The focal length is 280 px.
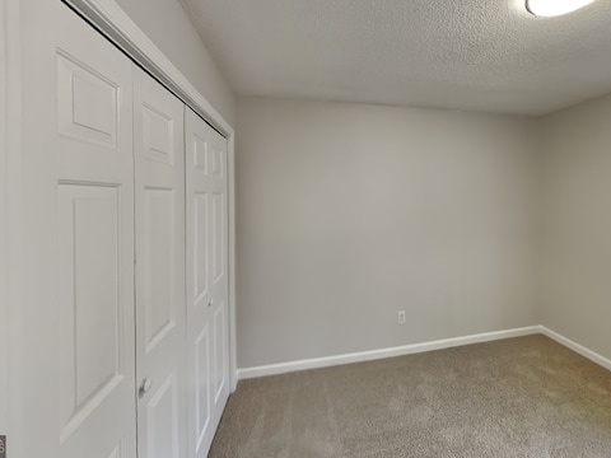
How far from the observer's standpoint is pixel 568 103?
2.30 m

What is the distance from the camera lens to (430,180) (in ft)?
8.62

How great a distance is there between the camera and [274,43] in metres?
1.67

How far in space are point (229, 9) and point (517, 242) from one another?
3182 millimetres

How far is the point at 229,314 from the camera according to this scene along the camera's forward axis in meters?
2.27

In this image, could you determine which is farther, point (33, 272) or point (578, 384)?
point (578, 384)

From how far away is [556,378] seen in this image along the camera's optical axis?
204 centimetres

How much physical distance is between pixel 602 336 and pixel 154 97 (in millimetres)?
3649

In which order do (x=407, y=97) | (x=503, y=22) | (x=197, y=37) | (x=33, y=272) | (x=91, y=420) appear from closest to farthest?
(x=33, y=272) → (x=91, y=420) → (x=503, y=22) → (x=197, y=37) → (x=407, y=97)

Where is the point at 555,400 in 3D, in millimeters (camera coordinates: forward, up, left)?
(1824, -1259, -1849)

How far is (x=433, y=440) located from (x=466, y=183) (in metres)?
2.21

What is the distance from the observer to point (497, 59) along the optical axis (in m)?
1.63

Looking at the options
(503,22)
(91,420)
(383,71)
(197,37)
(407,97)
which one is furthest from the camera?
(407,97)

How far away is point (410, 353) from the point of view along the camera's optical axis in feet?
8.65

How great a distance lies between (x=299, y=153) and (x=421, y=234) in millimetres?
1396

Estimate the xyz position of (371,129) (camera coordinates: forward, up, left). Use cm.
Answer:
(254, 92, -63)

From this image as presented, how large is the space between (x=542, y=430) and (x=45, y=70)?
2.78 m

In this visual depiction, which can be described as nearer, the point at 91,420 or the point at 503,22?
the point at 91,420

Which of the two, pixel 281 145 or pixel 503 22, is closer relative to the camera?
pixel 503 22

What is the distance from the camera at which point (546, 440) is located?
5.02 ft

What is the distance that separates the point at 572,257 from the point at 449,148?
1.61 metres

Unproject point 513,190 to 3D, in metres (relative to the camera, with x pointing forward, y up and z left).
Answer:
(2.70, 0.42, -2.23)

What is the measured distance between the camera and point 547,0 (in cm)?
108
